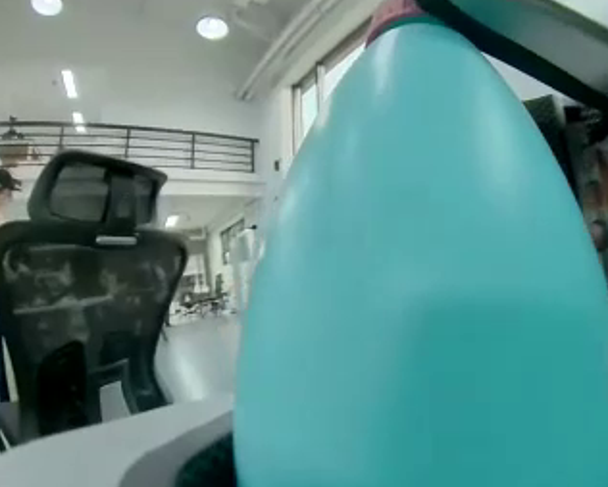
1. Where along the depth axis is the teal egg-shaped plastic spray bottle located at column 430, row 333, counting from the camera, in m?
Around 0.05m
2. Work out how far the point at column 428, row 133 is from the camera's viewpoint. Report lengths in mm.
Around 63mm
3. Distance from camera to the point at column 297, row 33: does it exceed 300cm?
Yes
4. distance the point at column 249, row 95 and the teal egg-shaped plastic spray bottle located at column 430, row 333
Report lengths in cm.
Around 688cm
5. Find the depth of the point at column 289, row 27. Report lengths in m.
Around 4.43m
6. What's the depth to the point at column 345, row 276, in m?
Around 0.06m
